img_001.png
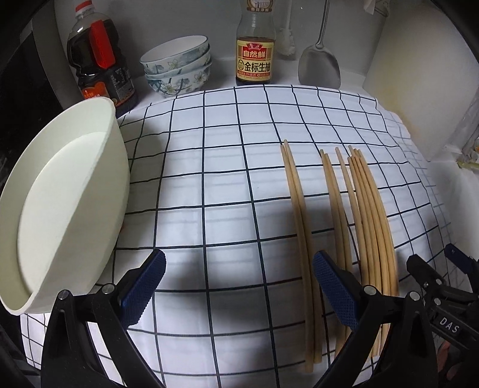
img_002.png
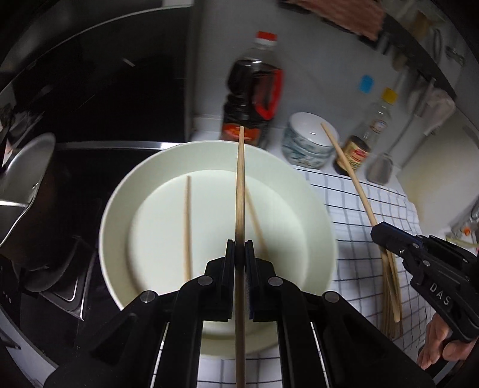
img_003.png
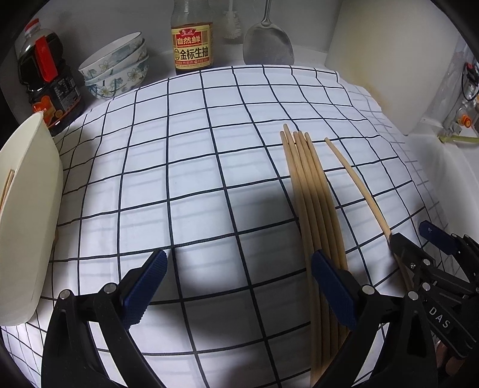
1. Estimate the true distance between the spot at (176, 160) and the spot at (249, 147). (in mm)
70 millimetres
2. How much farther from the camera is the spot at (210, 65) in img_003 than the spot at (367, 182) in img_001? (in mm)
52 millimetres
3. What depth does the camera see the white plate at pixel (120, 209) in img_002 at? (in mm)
205 millimetres
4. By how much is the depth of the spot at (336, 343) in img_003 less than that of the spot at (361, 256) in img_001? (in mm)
57 millimetres
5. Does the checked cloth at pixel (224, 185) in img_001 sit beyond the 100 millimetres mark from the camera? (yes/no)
yes
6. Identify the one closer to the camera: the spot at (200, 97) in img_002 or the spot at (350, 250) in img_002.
the spot at (350, 250) in img_002
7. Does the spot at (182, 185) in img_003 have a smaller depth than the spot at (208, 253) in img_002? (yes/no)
yes
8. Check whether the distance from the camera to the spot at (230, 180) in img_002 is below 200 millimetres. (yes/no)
no
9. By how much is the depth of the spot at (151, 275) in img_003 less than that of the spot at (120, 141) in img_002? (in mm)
268 millimetres
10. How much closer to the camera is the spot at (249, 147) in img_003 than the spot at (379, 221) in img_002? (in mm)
185 millimetres
